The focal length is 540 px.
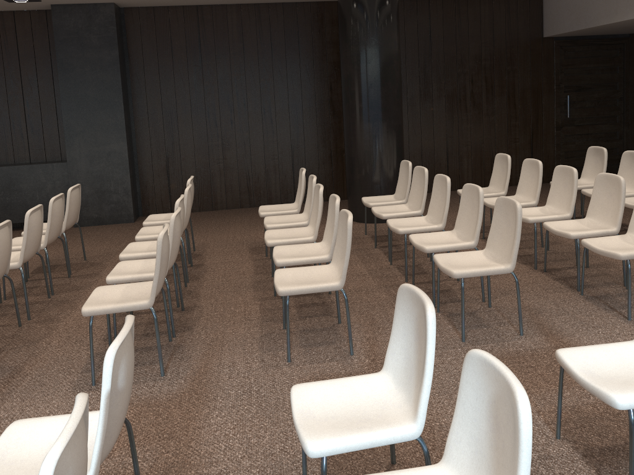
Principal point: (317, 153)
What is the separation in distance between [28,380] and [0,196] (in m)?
5.05

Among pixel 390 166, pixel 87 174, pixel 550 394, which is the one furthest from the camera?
pixel 87 174

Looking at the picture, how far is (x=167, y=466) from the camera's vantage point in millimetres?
2556

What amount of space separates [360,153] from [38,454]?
542 centimetres

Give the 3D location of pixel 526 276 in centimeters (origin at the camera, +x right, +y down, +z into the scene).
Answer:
(186, 109, 483)

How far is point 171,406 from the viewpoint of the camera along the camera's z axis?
3.06 m

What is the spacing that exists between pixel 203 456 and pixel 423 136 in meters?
6.89

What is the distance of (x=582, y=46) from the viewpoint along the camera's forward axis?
915cm

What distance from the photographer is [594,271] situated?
4.84m

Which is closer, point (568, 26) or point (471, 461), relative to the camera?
point (471, 461)

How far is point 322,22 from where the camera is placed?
845 centimetres

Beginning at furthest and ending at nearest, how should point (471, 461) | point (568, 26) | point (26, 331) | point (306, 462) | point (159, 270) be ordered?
point (568, 26) > point (26, 331) > point (159, 270) > point (306, 462) > point (471, 461)

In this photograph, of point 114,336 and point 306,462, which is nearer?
point 306,462

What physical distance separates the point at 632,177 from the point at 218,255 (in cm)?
468

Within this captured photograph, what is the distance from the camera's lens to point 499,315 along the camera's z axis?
4.03m

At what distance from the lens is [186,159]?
836 centimetres

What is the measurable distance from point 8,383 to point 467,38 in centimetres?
772

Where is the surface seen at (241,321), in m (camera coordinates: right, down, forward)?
(-0.58, 1.29, 4.18)

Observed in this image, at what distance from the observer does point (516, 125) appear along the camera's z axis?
9.09 metres

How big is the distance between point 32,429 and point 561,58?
30.0 feet

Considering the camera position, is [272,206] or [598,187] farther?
[272,206]

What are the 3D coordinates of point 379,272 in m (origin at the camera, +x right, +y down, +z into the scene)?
(0.59, 1.13, 5.15)

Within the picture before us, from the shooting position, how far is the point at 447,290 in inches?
181
